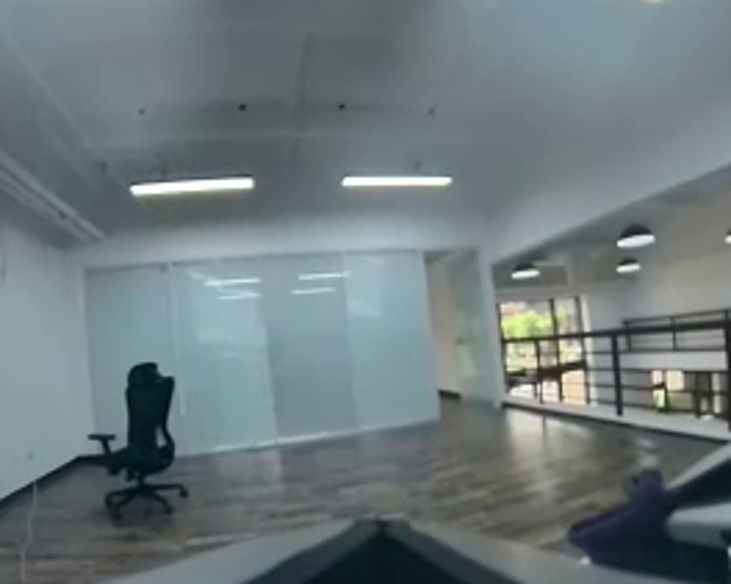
[INFO] point (x=125, y=6) z distance from camera: 2.4 m.
[INFO] point (x=233, y=491) depth estimate: 2.9 m.
[INFO] point (x=170, y=394) / point (x=125, y=6) distance: 2.8 m.
[INFO] point (x=195, y=546) vs point (x=469, y=1) nearer: Point (x=195, y=546).
[INFO] 3D dist point (x=195, y=546) to point (x=557, y=178): 4.5 m.
